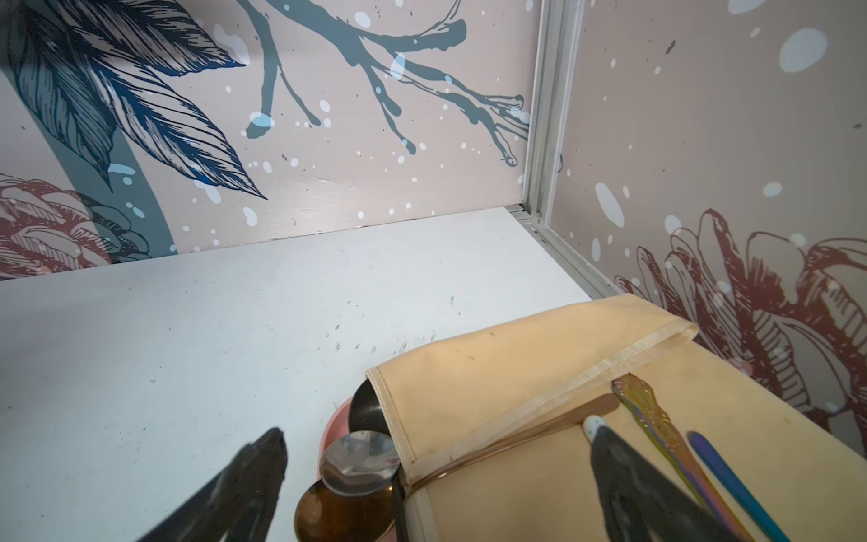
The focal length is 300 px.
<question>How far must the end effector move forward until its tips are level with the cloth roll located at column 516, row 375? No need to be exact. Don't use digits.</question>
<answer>Ten centimetres.</answer>
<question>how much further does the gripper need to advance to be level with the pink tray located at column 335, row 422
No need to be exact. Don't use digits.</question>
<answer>Seven centimetres.</answer>
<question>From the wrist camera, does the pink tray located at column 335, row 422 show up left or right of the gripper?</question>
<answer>Left.</answer>
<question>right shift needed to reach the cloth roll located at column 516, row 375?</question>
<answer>Yes.</answer>
